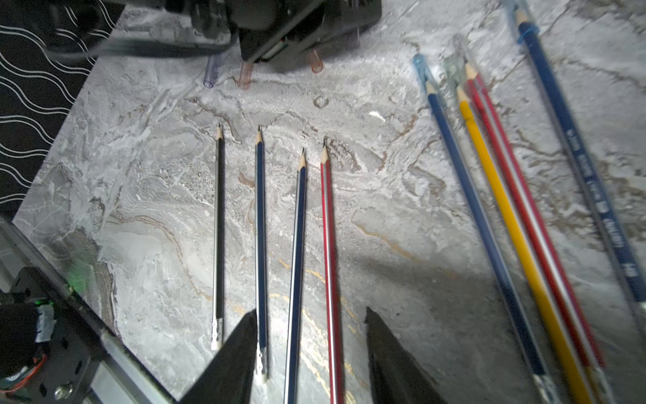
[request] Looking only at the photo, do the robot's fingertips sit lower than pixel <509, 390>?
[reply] no
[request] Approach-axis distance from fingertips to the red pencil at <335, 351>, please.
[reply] 0.022 m
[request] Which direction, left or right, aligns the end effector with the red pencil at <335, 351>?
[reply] right
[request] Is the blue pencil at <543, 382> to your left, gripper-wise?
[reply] no
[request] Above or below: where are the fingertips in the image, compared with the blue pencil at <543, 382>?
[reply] above
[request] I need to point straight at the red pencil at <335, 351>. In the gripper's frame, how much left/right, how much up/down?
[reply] right: 0.013 m, down: 0.053 m
